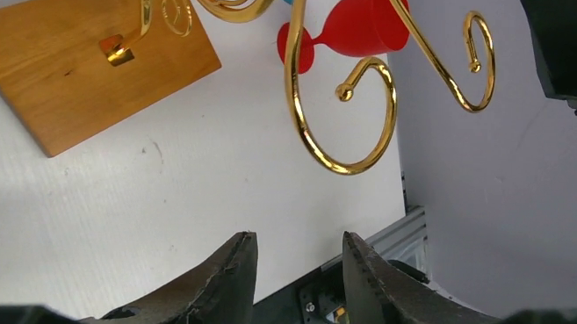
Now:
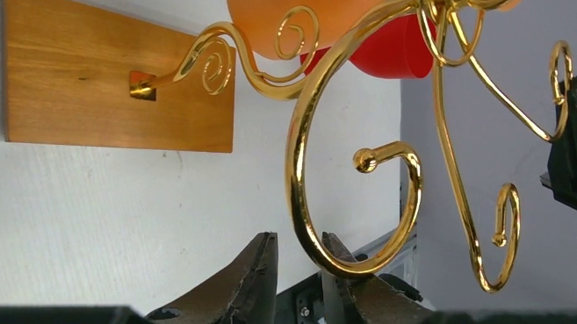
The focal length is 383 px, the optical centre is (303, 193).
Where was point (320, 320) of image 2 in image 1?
[328, 316]
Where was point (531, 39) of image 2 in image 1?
[518, 8]
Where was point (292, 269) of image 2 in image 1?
[291, 263]
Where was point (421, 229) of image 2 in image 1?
[430, 219]
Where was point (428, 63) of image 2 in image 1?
[404, 36]
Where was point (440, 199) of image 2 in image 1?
[446, 185]
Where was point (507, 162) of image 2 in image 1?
[509, 137]
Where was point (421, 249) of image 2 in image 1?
[433, 240]
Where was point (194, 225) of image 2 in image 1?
[181, 220]
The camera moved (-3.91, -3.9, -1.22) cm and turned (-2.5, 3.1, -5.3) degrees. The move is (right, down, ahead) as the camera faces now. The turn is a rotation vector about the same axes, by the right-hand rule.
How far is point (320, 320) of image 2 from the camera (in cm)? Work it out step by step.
Same point in image 1: (328, 316)
Lens distortion: small
Corrected for the turn = (328, 316) rotated by (2.5, -3.1, 5.3) degrees = (297, 298)
Disparity in x = 297 - 320 = -23 px
Pixels from centre = 297 - 303 = -6 px
Depth = (focal length · move right - pixels from centre · move ahead) / disparity = (383 · (-3.91) - (-6) · (-1.22)) / (-23) = (-1497.53 - 7.32) / (-23) = -1504.85 / (-23) = 65.4 cm
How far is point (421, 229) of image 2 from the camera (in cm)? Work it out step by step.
Same point in image 1: (430, 219)
Lens distortion: small
Corrected for the turn = (430, 219) rotated by (2.5, -3.1, 5.3) degrees = (405, 212)
Disparity in y = 212 - 229 = -17 px
Pixels from centre = 212 - 193 = 19 px
Depth = (focal length · move down - pixels from centre · move ahead) / disparity = (383 · (-3.9) - 19 · (-1.22)) / (-17) = (-1493.7 - (-23.18)) / (-17) = -1470.52 / (-17) = 86.5 cm
